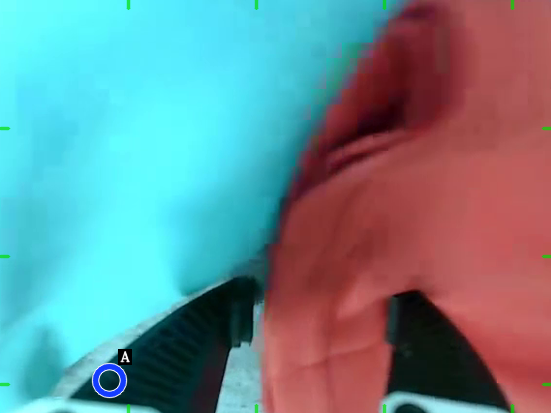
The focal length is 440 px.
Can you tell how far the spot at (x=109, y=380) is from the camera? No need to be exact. 3 in
